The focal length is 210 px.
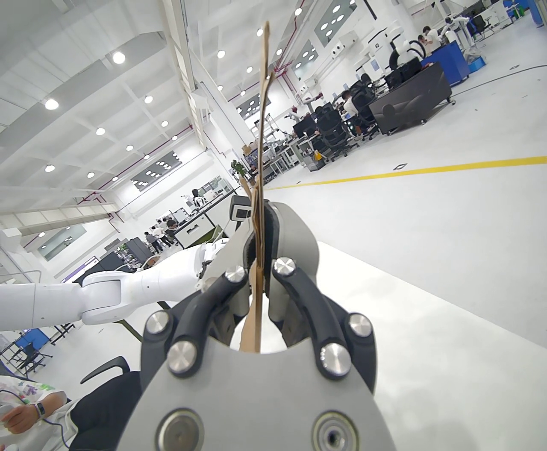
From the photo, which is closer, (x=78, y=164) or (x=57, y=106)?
(x=57, y=106)

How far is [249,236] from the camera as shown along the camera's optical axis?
105mm

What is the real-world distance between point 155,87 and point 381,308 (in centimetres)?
581.1

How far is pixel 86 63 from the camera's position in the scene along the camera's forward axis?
3.011 m

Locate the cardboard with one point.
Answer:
[261,150]

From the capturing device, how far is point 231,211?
12.72 inches

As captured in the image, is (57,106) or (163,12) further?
(57,106)

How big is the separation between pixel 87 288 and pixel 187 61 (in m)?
4.440

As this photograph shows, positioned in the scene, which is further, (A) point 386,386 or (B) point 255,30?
(B) point 255,30

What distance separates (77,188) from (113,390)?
287.34 inches

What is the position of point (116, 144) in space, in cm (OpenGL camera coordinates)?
(-421.7, 192.6, -522.2)

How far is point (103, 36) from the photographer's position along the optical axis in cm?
275.1

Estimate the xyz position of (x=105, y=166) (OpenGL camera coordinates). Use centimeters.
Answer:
(-485.2, 144.5, -561.5)

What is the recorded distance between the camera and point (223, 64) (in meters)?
4.768

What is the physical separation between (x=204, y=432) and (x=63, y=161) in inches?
266.07

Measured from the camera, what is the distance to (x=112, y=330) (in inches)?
115.25

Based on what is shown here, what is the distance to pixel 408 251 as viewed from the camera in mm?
1144

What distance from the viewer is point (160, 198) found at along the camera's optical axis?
19.132 feet
